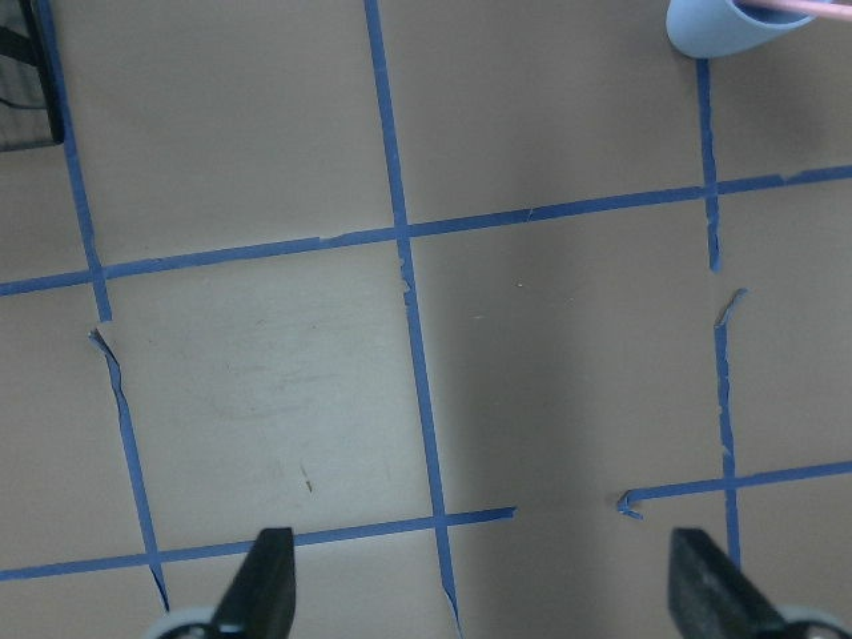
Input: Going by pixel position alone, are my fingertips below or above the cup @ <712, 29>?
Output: In the image, the fingertips are below the cup @ <712, 29>.
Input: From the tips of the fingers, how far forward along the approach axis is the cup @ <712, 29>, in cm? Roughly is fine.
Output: Approximately 26 cm.
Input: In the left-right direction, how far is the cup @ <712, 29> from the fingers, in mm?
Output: 167 mm to the right or so.
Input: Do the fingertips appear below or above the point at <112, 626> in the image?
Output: In the image, the fingertips are above the point at <112, 626>.
